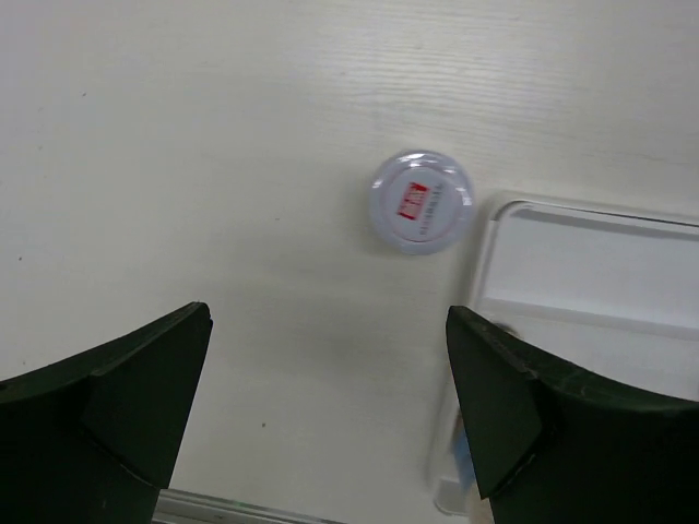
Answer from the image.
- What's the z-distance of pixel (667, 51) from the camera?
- about 29.6 centimeters
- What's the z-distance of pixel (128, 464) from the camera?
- about 9.6 centimeters
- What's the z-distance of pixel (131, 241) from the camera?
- about 37.4 centimeters
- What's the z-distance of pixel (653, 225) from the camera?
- about 28.1 centimeters
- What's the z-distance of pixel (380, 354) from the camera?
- about 37.5 centimeters
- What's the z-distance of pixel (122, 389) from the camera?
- about 9.4 centimeters
